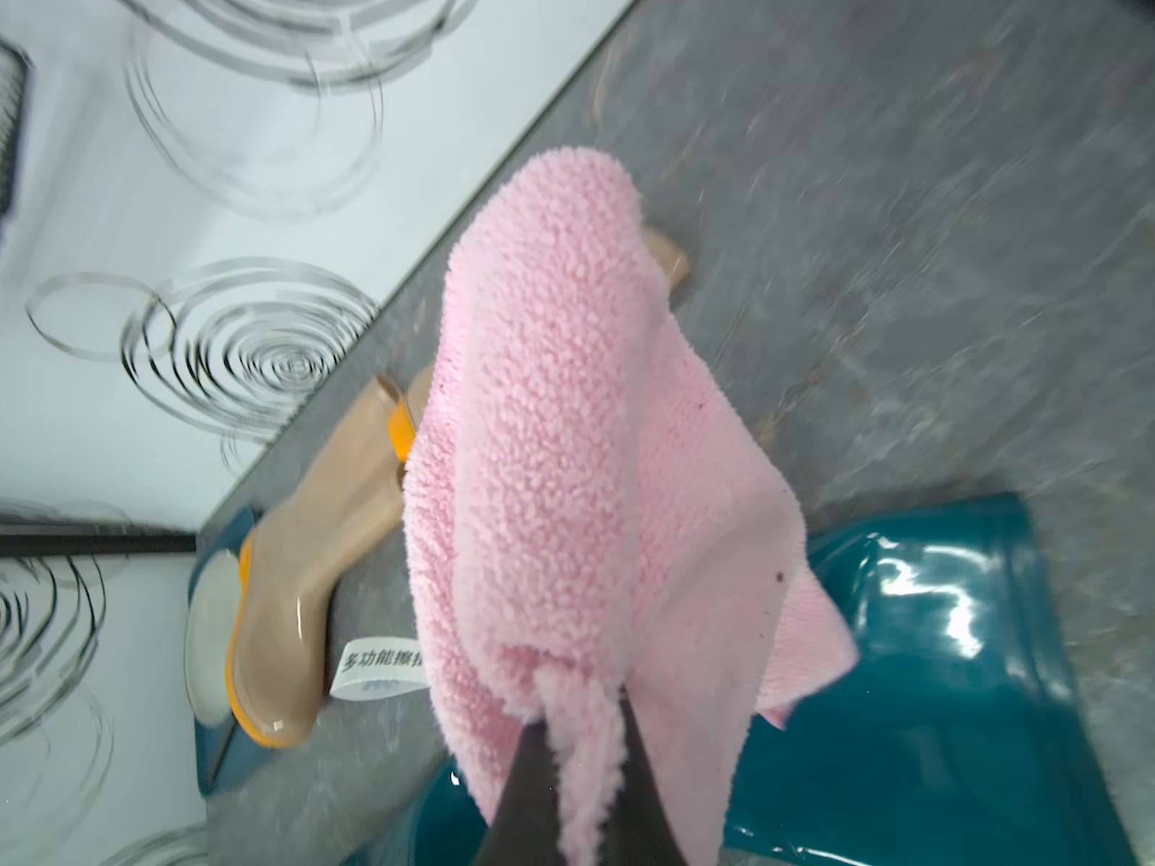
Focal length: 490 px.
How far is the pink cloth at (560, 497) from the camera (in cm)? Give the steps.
Real size ≈ 10.9 cm
Edges: (450, 269), (721, 826)
Apparent size = √((721 − 450)² + (826 − 269)²) = 619 px
Distance from the camera = focal length × real size / apparent size = 490 × 10.9 / 619 = 8.6 cm
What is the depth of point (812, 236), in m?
0.316
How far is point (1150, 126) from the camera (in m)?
0.233
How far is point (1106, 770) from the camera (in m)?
0.214
